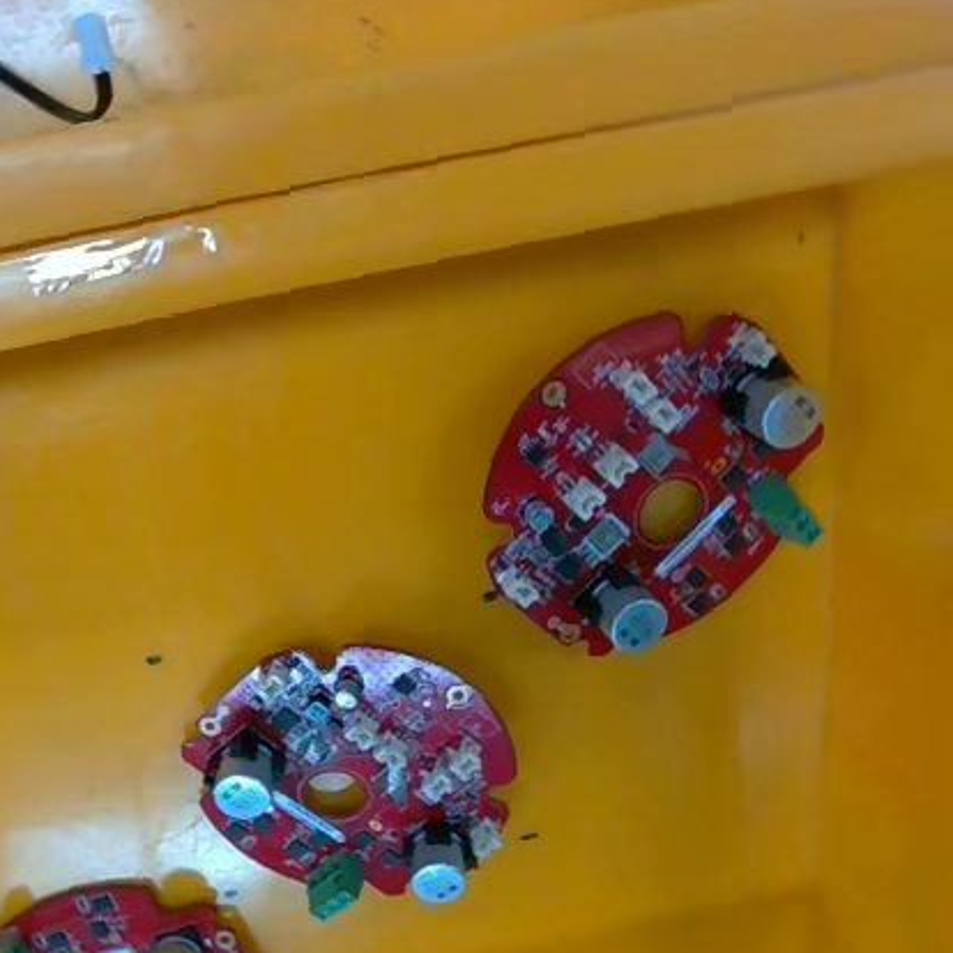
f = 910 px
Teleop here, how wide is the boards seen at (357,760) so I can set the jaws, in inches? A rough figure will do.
3 in
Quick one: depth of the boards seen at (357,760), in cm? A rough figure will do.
It's about 26 cm away.
